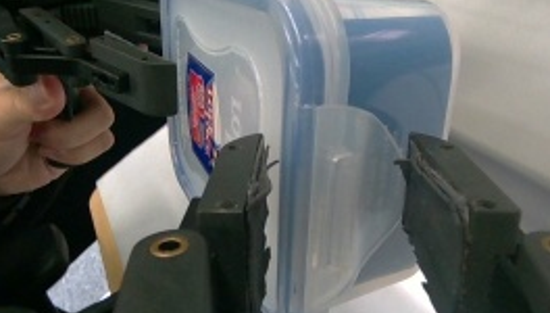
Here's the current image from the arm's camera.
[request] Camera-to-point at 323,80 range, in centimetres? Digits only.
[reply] 8.9
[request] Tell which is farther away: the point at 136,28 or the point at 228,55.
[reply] point at 136,28
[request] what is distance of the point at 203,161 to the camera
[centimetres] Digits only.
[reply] 18.5
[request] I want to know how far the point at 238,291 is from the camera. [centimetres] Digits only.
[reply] 7.4
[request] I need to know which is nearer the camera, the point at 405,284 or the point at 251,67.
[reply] point at 251,67
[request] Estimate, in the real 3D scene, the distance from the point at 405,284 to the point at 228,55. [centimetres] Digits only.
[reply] 19.2
